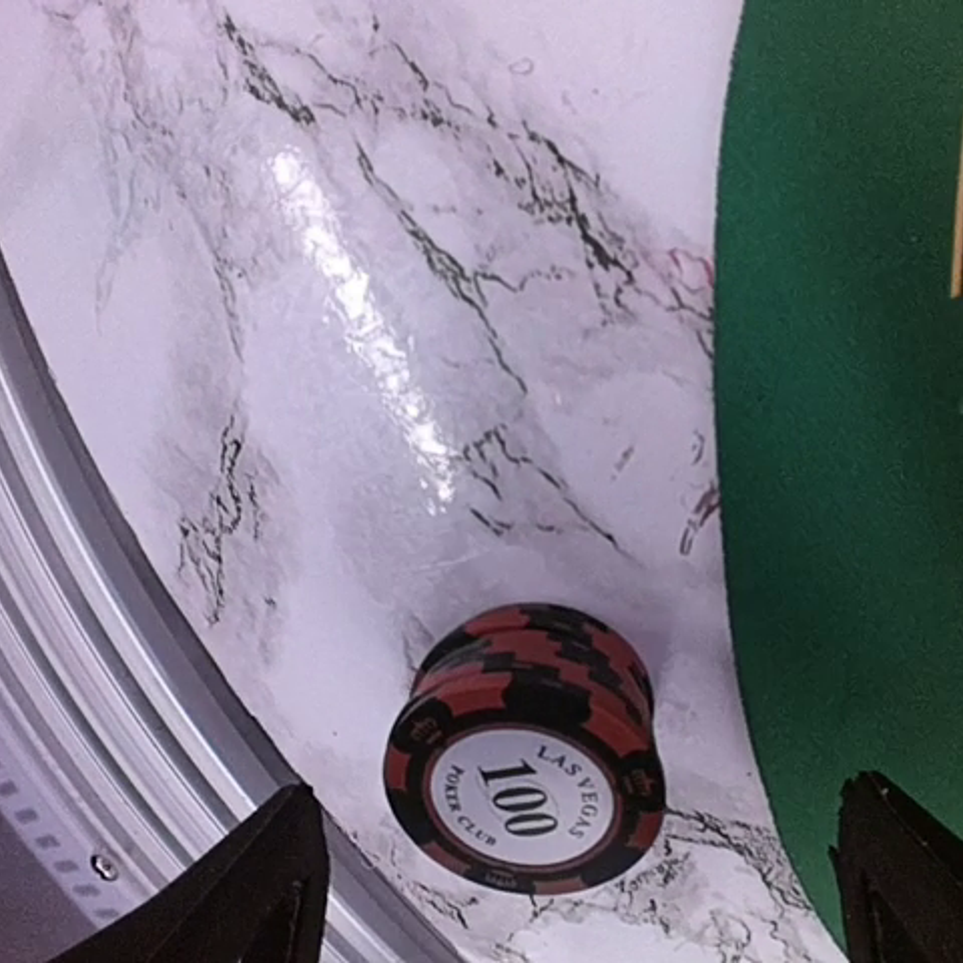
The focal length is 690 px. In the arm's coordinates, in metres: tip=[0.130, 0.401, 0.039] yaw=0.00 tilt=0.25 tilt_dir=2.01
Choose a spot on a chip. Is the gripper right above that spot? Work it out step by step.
Chip: at (524, 781)
Where the gripper would land: (585, 826)
Offset right in the image ≈ -0.007 m
Offset up in the image ≈ 0.014 m
Image right, in the arm's axes = (cos(yaw), sin(yaw)) = (cos(0.00), sin(0.00)) = (1.000, 0.000)
Image up, in the arm's axes = (-sin(yaw), cos(yaw)) = (0.000, 1.000)
Move = offset right × image right + offset up × image up = -0.007 × (1.000, 0.000) + 0.014 × (0.000, 1.000) = (-0.007, 0.014) m
Goal = tip + move = (0.130, 0.401) + (-0.007, 0.014) = (0.123, 0.415) m
Distance to move = √((-0.007)² + 0.014²) = 0.016 m
Lined up (within 0.02 m)? 0.016 < 0.02, so yes
